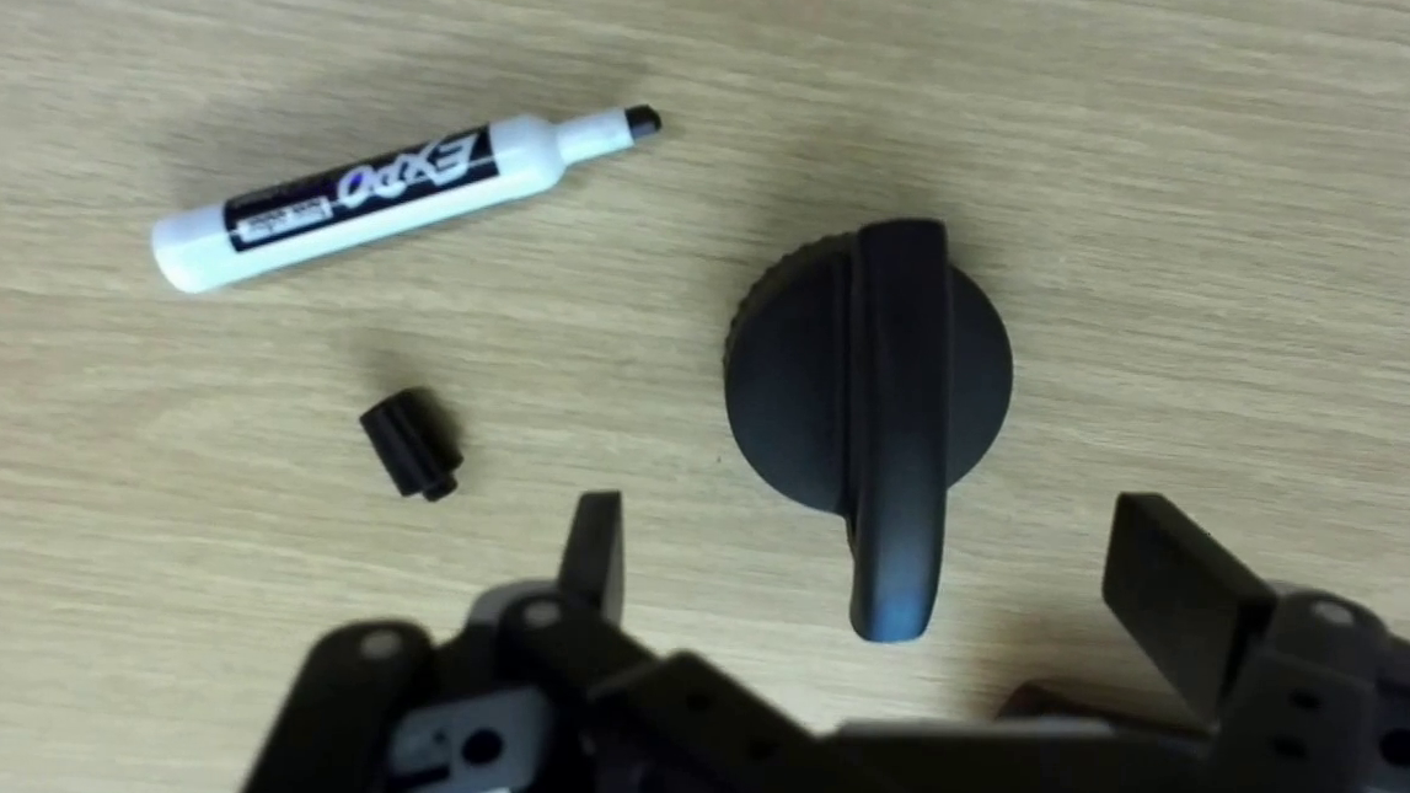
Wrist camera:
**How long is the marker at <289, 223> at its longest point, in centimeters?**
Around 11.7 cm.

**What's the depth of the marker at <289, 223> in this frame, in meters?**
Around 0.200 m.

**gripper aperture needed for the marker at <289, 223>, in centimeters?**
Around 1.6 cm.

